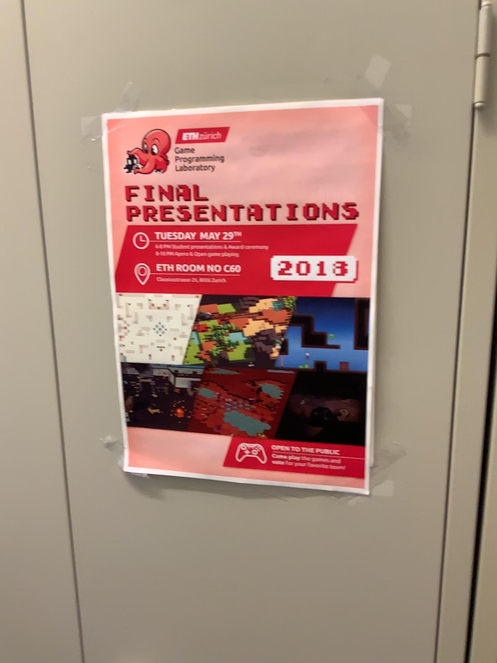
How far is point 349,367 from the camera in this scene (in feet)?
1.96

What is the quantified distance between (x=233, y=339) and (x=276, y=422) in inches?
4.2

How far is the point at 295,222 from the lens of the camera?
0.58 m

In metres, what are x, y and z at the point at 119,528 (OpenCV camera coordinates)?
(-0.17, 0.27, 0.72)

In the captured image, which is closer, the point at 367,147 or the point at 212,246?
the point at 367,147

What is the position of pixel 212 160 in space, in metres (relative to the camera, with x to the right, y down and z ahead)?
(-0.04, -0.17, 0.58)

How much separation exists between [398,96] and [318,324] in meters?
0.24

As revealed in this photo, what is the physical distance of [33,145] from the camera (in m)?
0.63

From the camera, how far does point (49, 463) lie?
2.38ft

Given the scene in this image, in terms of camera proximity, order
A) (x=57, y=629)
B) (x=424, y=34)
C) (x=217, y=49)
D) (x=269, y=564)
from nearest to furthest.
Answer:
(x=424, y=34)
(x=217, y=49)
(x=269, y=564)
(x=57, y=629)

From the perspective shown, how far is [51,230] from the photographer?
0.65 m

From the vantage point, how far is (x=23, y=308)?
2.25 feet

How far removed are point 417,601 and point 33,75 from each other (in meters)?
0.74

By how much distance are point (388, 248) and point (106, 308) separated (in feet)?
1.08

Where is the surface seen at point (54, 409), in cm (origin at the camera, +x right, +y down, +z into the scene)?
(-25, 11, 70)

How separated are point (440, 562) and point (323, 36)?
577 mm

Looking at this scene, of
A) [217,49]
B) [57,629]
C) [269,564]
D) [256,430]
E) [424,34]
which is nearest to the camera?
[424,34]

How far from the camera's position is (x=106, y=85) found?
0.60 m

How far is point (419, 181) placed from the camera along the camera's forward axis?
545mm

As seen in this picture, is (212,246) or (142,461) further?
(142,461)

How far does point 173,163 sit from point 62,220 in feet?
0.51

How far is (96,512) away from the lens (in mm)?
722

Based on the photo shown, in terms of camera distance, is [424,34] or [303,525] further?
[303,525]
